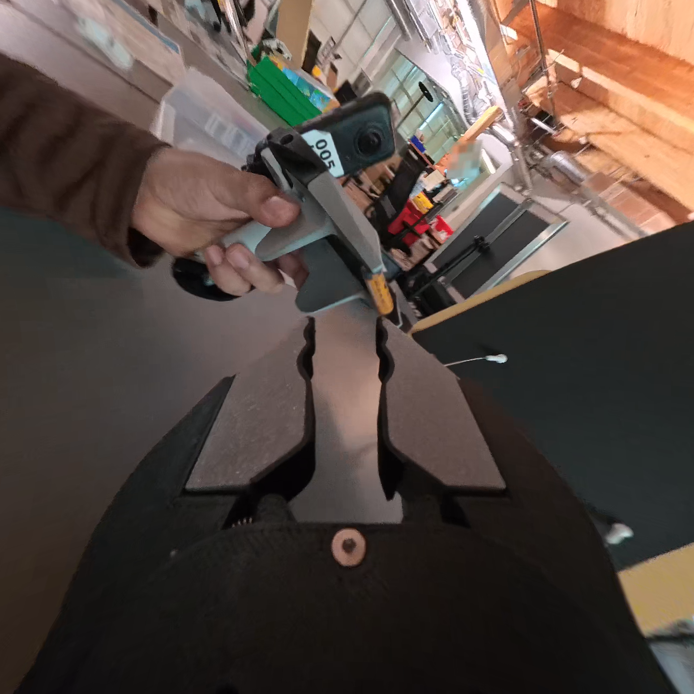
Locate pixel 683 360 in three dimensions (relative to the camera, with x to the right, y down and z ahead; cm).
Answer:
(36.3, 1.5, 31.5)

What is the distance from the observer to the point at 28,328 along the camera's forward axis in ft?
0.599

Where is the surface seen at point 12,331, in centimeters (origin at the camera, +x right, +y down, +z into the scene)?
(-20.3, -1.0, 17.6)

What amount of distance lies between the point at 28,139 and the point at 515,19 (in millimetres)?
6870

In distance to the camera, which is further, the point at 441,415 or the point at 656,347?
the point at 656,347

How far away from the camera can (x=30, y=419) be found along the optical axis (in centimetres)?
16.0

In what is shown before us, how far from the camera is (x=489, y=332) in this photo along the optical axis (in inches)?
14.26

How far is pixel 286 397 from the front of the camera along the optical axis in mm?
86

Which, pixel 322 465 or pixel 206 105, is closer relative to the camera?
pixel 322 465

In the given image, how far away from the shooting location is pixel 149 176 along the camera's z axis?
0.189 metres

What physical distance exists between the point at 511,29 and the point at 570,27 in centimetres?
92.0

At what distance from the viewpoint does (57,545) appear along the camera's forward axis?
0.465 feet

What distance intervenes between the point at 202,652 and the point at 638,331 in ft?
1.523

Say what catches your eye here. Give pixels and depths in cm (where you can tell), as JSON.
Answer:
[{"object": "clear plastic bin", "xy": [210, 112]}, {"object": "black panel", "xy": [563, 338], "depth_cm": 34.3}]

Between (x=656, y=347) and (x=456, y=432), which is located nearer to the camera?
(x=456, y=432)

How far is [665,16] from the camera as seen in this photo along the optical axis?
284.9 centimetres

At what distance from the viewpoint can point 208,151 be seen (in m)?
0.422

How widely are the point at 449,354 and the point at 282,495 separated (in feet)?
1.074
